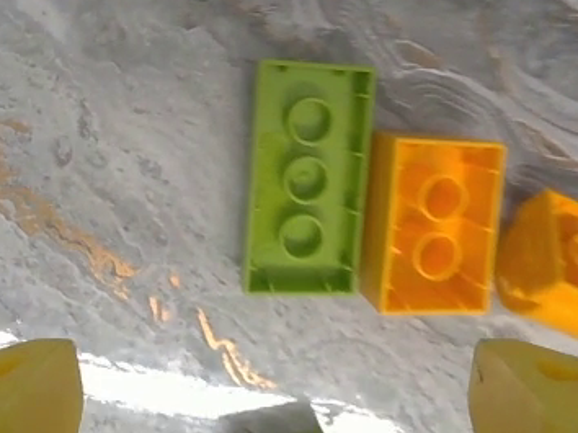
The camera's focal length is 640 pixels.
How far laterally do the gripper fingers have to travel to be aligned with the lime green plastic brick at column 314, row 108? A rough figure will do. 1 cm to the right
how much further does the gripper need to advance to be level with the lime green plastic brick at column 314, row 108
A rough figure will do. 9 cm
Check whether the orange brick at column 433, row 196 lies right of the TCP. Yes
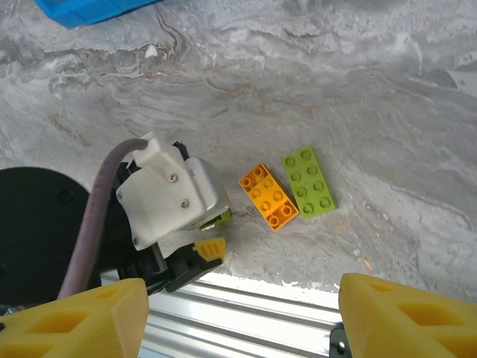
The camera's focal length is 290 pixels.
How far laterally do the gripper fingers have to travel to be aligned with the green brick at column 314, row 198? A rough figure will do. 7 cm to the right
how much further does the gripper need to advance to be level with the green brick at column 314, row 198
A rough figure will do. 16 cm
